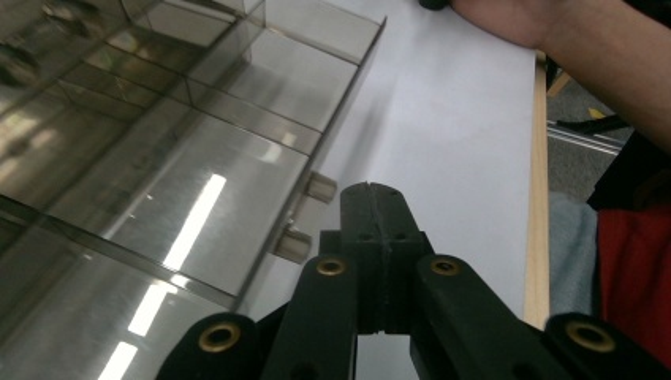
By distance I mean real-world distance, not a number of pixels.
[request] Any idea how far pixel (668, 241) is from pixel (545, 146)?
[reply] 13.6 cm
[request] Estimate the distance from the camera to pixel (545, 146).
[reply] 22.8 cm
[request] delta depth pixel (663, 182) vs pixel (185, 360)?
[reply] 27.5 cm
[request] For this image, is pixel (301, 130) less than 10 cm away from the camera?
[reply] no
